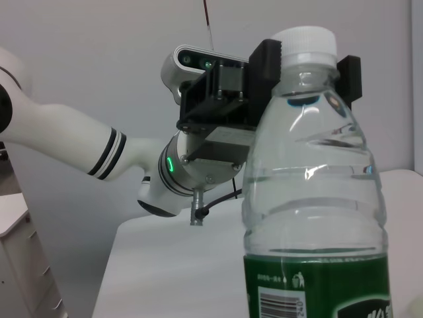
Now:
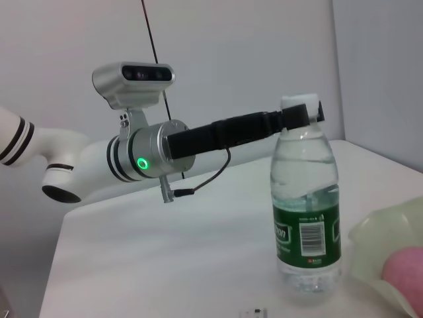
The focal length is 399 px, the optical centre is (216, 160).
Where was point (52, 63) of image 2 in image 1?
[114, 80]
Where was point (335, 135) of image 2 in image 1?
[403, 164]
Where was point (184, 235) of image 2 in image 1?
[229, 268]
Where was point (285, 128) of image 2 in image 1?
moved
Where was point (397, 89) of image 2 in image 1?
out of view
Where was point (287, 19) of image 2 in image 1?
[359, 39]
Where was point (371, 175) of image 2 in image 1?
out of view
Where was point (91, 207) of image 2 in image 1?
[142, 220]
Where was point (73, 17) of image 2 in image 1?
[136, 35]
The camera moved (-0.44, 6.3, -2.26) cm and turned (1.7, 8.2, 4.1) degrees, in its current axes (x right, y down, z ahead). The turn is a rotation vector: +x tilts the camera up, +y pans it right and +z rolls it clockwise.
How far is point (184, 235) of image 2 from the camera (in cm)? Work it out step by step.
Same point in image 1: (229, 268)
Lens distortion: small
Without the rotation = (229, 268) rotated by (-1.7, -8.2, -4.1) degrees = (180, 282)
Disparity in y = 282 - 235 = 47 px
Pixels from centre = 282 - 160 = 122 px
Depth = (focal length · move down - pixels from centre · move ahead) / disparity = (399 · 6.3 - 122 · (-2.26)) / 47 = (2513.7 - (-275.72)) / 47 = 2789.42 / 47 = 59.3 cm
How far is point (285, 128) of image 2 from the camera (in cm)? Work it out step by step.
Same point in image 1: it moved, so can't triangulate
Estimated depth ≈ 36.9 cm
